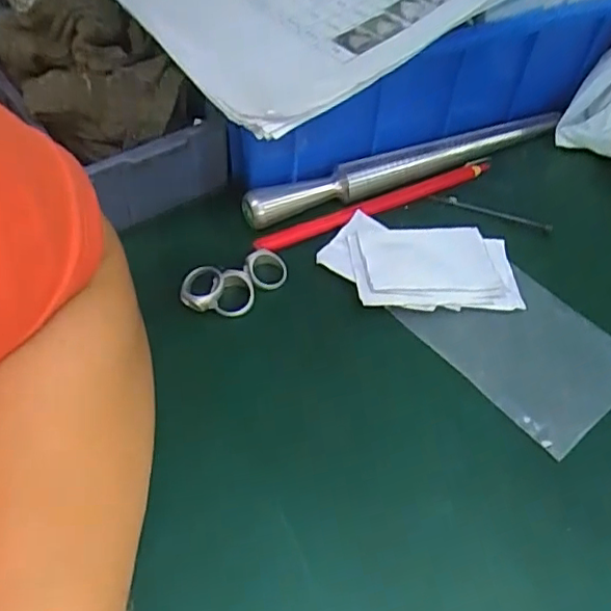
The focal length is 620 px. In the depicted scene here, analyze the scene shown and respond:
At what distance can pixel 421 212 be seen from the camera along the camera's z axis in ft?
1.26

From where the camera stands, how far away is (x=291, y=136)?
0.35m

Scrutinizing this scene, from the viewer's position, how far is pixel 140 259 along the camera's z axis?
1.178ft

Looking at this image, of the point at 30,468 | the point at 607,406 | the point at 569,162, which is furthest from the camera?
the point at 569,162

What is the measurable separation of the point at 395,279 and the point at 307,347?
0.06 m

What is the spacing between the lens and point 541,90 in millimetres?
415

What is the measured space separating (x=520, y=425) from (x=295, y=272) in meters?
0.14

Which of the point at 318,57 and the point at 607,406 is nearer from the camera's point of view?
the point at 607,406

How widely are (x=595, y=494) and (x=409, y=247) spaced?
0.15 metres

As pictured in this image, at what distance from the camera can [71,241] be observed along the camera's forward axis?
0.719ft

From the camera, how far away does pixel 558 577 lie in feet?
0.83

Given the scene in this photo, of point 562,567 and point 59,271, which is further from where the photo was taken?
point 562,567

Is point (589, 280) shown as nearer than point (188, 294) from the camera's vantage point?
No

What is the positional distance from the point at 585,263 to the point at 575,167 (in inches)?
3.18

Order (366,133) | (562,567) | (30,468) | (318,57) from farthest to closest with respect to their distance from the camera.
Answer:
(366,133)
(318,57)
(562,567)
(30,468)

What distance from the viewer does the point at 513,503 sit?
0.892 feet

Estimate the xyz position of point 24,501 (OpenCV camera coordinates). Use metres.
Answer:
(-0.092, 0.064, 0.203)

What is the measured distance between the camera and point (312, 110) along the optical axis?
29.1 cm

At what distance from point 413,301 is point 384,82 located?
0.392 feet

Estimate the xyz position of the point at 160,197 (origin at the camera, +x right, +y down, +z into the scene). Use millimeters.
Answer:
(-84, -62, 357)

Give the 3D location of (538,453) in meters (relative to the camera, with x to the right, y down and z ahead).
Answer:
(0.107, 0.068, 0.285)

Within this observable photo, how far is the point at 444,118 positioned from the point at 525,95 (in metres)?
0.06

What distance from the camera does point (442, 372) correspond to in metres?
0.31
